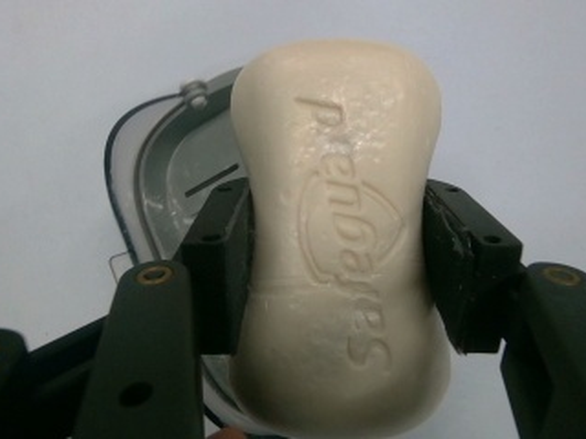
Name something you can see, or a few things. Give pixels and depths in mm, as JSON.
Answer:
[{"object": "grey soap dish", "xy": [165, 187], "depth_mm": 159}]

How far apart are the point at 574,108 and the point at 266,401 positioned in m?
0.206

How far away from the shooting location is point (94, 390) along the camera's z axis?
0.168 feet

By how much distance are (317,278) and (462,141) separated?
5.44 inches

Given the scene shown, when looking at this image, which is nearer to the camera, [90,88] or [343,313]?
[343,313]

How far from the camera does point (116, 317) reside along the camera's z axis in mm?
64

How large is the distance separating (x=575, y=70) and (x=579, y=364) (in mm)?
206

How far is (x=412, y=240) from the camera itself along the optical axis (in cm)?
9.3

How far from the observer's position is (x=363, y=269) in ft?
0.290

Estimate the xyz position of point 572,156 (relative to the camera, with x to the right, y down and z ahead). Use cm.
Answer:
(13.7, -3.1, 18.8)

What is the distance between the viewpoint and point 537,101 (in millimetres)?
195

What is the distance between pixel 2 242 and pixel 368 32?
0.653ft

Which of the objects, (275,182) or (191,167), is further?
(191,167)

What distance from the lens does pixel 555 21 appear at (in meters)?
0.205

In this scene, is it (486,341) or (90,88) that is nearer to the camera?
(486,341)

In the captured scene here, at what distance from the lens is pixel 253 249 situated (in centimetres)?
9.7

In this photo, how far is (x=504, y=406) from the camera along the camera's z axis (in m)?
0.166

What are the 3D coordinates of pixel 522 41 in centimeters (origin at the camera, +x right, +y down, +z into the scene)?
(12.1, -9.4, 20.2)
